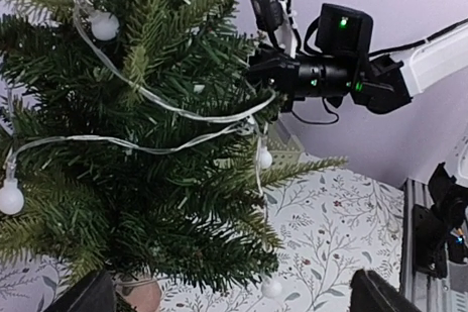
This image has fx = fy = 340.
Question: For the white ball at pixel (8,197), the stationary target, which direction must the white cottony ornament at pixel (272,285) be moved horizontally in the image? Format: JSON
Answer: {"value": "left"}

Question: The white cottony ornament is fixed. To meet it, should the white ball go farther from the camera or closer to the camera? Reply with one of those two words. Format: JSON
Answer: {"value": "farther"}

Question: To get the white cottony ornament onto the white ball, is the required image direction down or up? Format: JSON
Answer: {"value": "up"}

